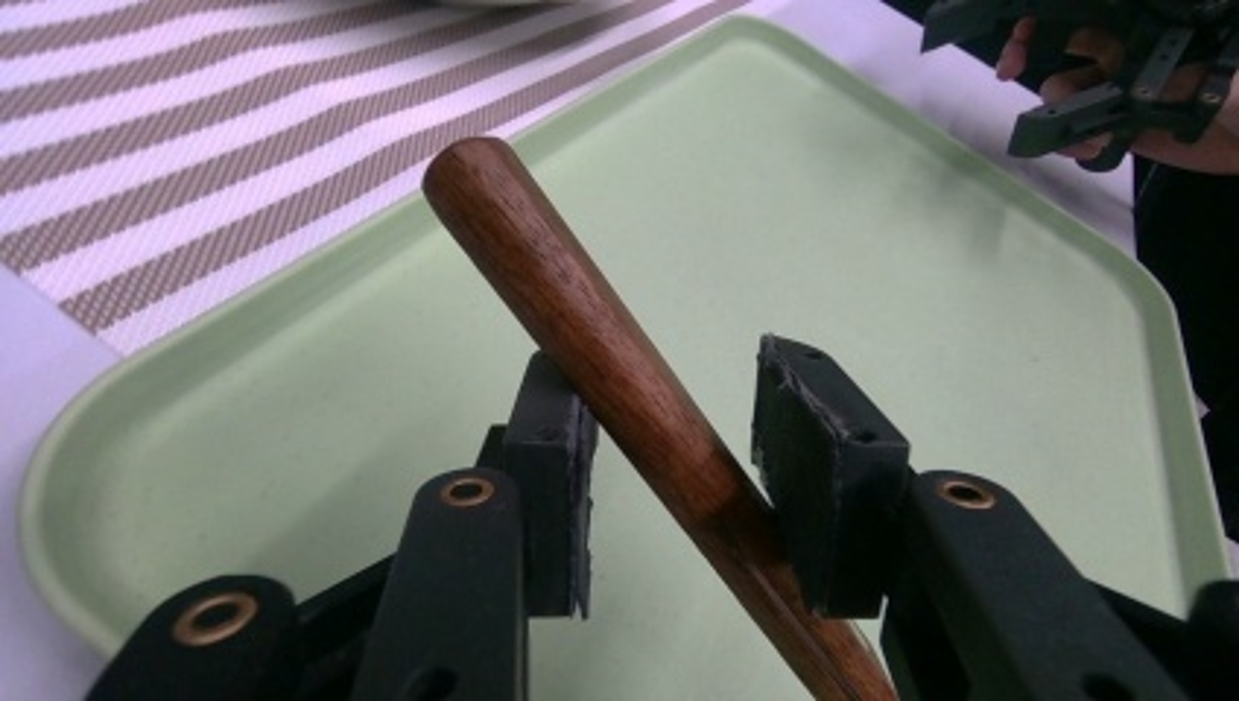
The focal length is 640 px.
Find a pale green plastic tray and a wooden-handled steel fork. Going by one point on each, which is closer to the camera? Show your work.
Pale green plastic tray: at (775, 208), depth ≈ 25.8 cm
Wooden-handled steel fork: at (498, 211), depth ≈ 7.9 cm
Depths: 7.9 < 25.8
Closer: wooden-handled steel fork
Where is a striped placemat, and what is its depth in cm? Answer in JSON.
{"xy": [220, 124], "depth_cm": 18.6}
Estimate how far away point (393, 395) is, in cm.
15.1
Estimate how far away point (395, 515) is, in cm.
13.6
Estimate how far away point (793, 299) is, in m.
0.23
